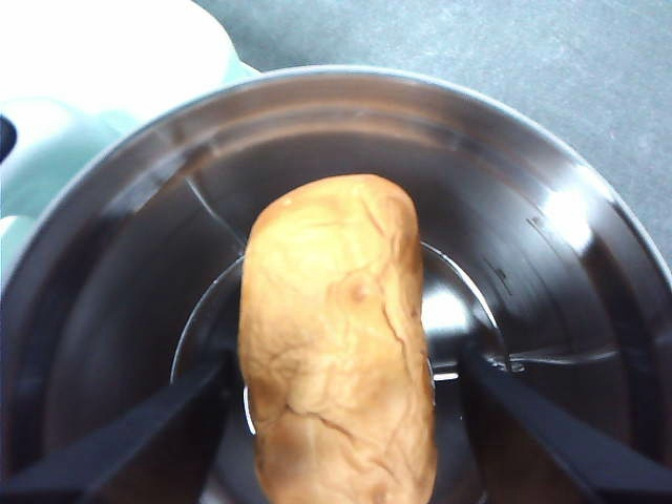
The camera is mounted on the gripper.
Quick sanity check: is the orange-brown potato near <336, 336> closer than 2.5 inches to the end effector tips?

yes

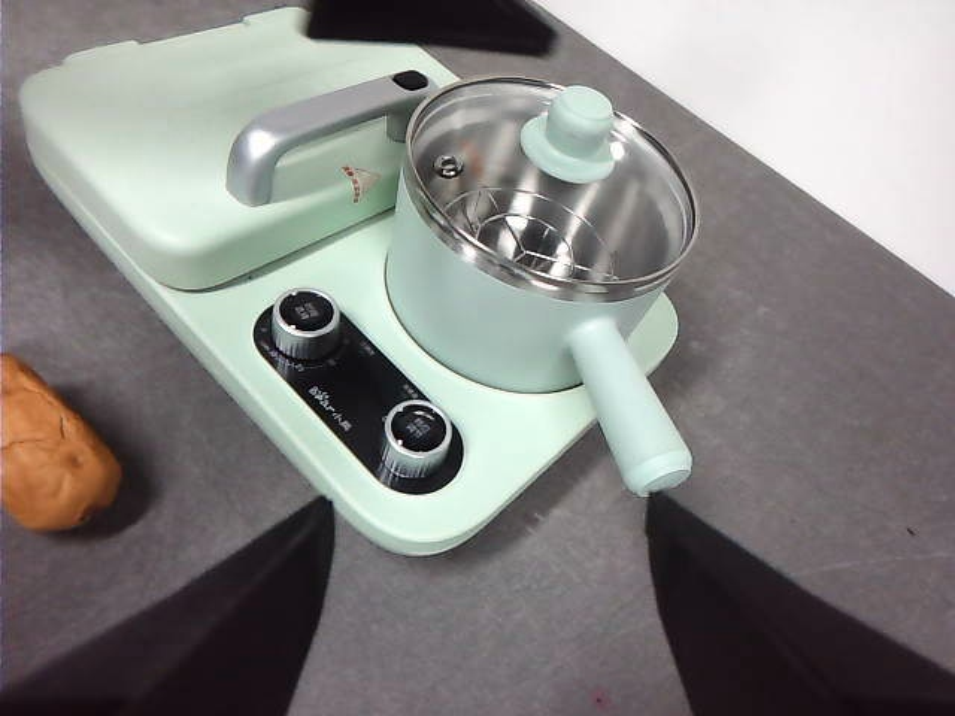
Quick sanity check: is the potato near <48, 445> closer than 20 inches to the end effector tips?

yes

